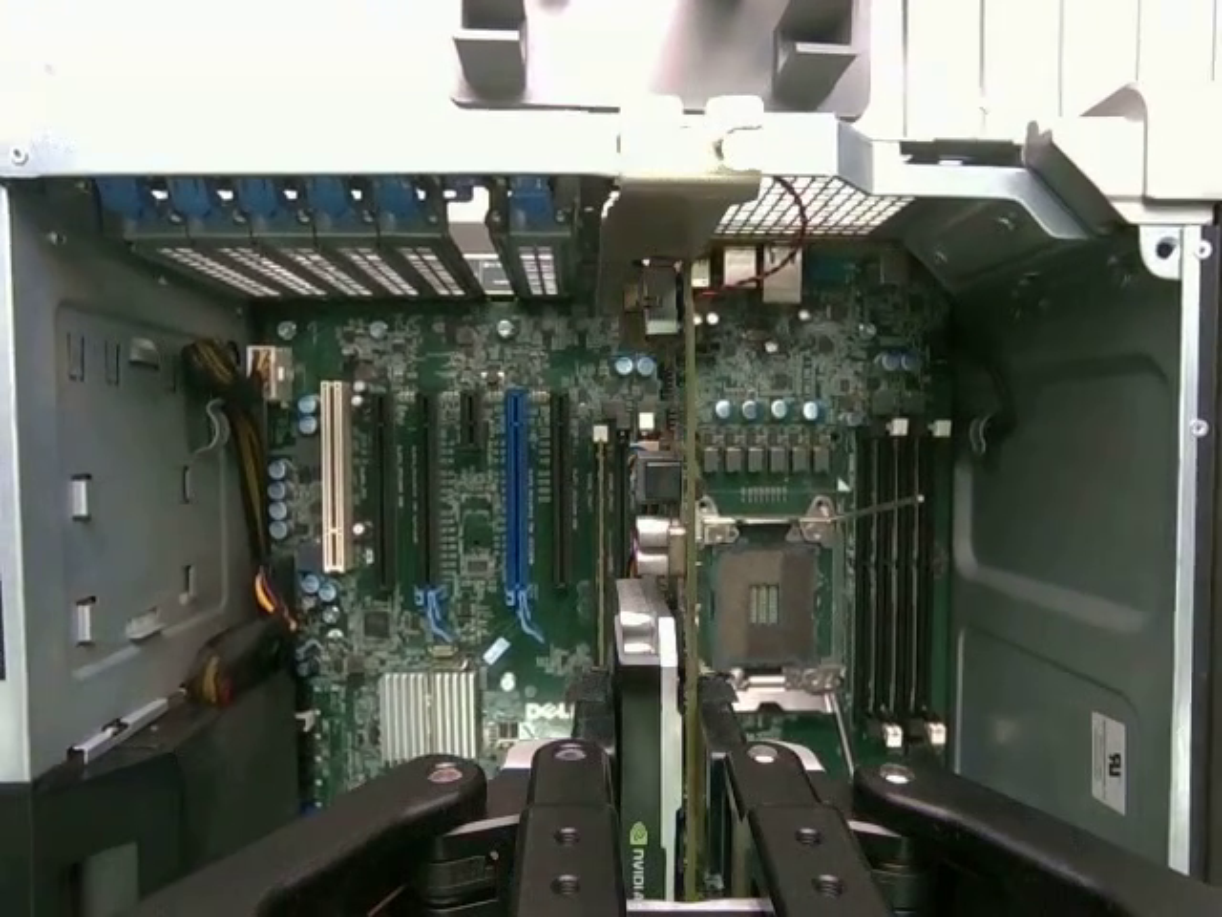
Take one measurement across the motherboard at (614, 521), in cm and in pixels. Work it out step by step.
True size ≈ 30.9 cm
Opposite edges: (273, 551), (931, 495)
Size in pixels = √((931 - 273)² + (551 - 495)²) = 660 px
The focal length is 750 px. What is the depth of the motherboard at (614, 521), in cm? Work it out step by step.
Depth = focal length × true size / size in pixels = 750 × 30.9 / 660 = 35.1 cm
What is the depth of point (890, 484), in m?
0.355
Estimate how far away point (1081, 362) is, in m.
0.264
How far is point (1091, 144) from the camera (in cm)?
20.9
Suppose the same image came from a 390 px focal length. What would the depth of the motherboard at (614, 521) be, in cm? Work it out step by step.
Depth = focal length × true size / size in pixels = 390 × 30.9 / 660 = 18.3 cm
